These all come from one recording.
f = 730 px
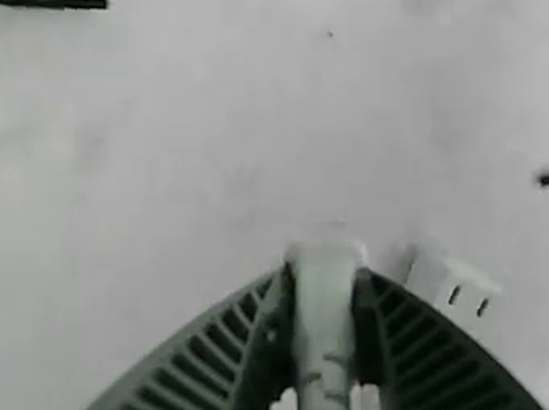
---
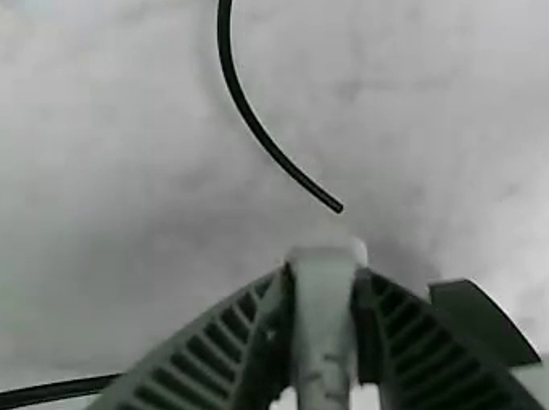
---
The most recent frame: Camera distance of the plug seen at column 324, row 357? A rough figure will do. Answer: I'd say 0.12 meters.
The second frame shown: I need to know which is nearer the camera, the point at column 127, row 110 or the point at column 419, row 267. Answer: It's the point at column 127, row 110.
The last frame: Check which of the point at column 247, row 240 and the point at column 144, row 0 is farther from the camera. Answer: The farther one is the point at column 247, row 240.
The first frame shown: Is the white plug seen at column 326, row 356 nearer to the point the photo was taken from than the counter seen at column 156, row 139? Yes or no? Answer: Yes.
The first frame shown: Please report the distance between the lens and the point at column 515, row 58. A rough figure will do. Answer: Estimated at 0.23 meters.
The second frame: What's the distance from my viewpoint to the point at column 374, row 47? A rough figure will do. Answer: Looks like 0.22 meters.
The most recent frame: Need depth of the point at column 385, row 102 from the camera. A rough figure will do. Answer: Approximately 0.23 meters.
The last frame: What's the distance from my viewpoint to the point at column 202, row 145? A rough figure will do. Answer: It's about 0.22 meters away.
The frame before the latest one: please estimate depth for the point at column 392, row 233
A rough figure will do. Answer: Its depth is about 0.24 meters.
